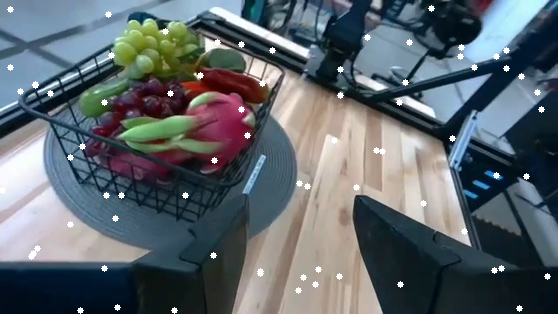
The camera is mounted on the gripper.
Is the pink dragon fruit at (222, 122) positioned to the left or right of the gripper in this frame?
left
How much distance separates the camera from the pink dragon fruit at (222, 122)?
12.5in
